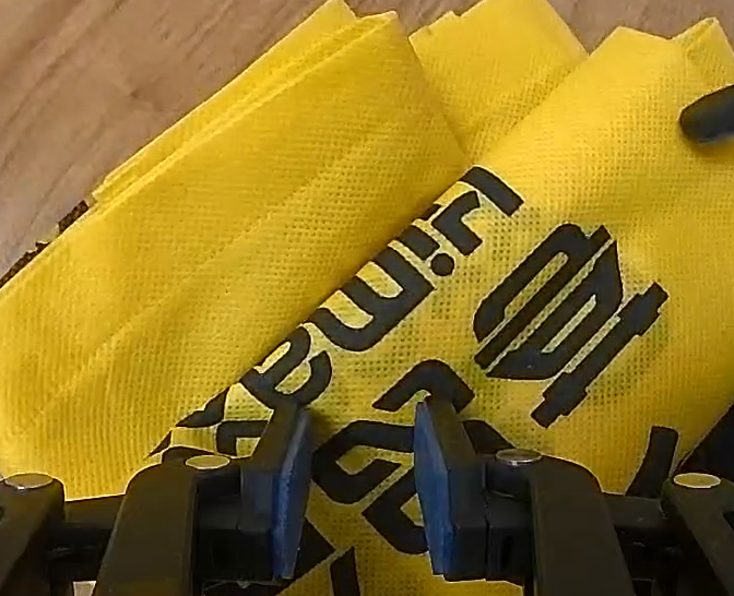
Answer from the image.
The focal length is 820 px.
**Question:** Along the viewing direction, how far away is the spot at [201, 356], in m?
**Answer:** 0.153 m.

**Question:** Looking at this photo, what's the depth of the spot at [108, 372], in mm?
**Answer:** 147 mm.

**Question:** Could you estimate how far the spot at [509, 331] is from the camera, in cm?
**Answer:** 15.9 cm.

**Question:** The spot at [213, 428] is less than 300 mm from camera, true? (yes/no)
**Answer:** Yes.

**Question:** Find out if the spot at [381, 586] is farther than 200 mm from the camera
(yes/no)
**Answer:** No.

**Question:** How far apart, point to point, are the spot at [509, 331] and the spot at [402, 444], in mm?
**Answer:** 31 mm.

